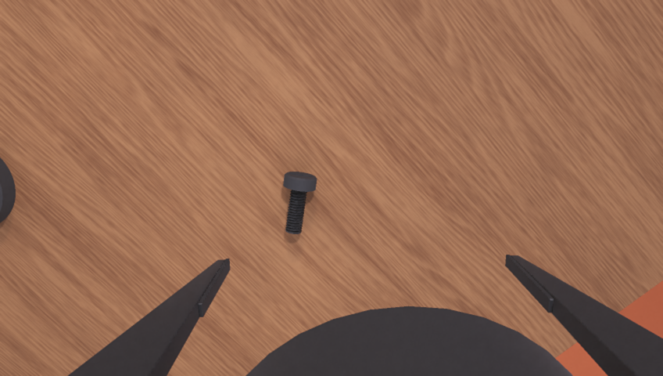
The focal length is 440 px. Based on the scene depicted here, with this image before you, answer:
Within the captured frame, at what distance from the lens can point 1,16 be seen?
0.396 metres

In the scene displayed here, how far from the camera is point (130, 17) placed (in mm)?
392

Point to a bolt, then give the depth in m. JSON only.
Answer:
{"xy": [298, 198], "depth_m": 0.403}

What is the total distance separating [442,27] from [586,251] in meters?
0.256

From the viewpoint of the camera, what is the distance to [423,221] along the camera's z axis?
0.427m

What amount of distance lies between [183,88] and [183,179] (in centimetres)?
8.6

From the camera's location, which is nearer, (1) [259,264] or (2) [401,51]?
(2) [401,51]

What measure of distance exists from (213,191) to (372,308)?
19.8 cm

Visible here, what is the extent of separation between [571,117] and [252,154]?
0.295 metres

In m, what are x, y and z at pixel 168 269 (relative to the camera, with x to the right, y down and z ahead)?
(-0.166, 0.083, 0.448)

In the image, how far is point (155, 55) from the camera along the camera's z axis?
0.399 m

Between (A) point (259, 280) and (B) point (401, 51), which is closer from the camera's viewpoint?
(B) point (401, 51)

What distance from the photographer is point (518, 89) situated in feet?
1.298

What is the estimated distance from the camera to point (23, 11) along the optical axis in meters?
0.394

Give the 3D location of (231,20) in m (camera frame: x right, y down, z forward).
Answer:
(-0.088, -0.148, 0.390)

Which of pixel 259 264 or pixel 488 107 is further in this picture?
pixel 259 264

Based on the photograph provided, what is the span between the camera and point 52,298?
18.10 inches

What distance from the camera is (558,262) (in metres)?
0.432
